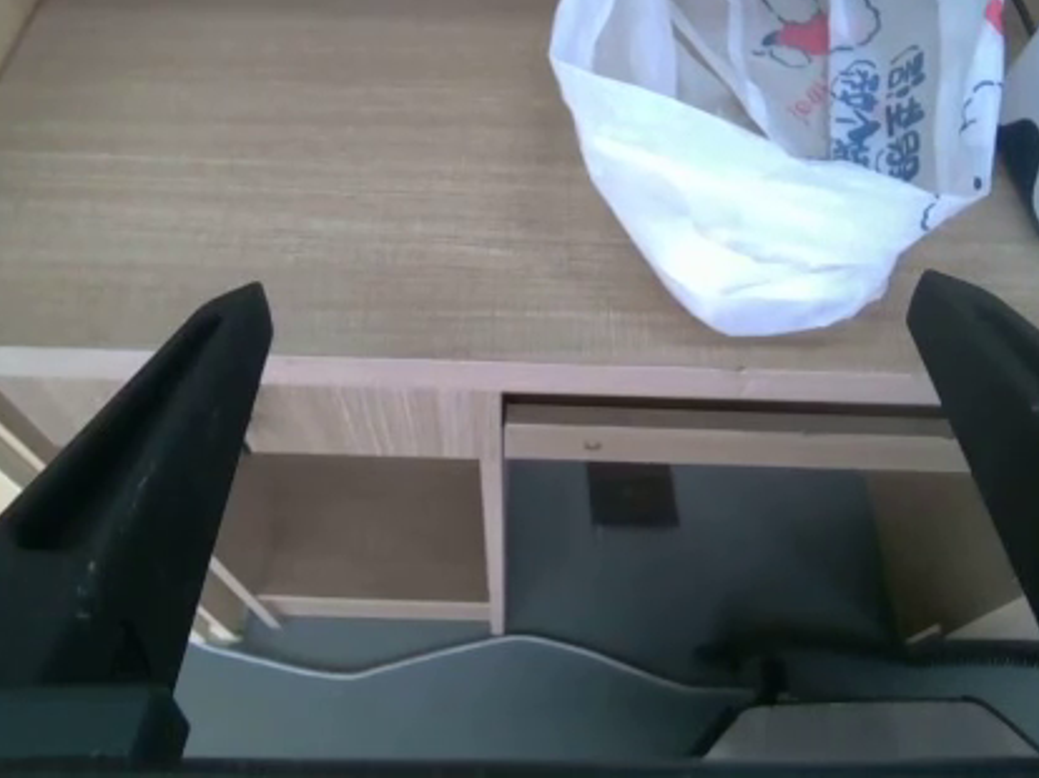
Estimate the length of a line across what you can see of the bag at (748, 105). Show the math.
Physical size: about 21.1 cm
Opposite edges: (570, 105), (997, 105)
Size in pixels = 997 - 570 = 427 px
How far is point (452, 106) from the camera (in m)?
0.496
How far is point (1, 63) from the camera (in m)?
0.507
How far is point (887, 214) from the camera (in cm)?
37.1
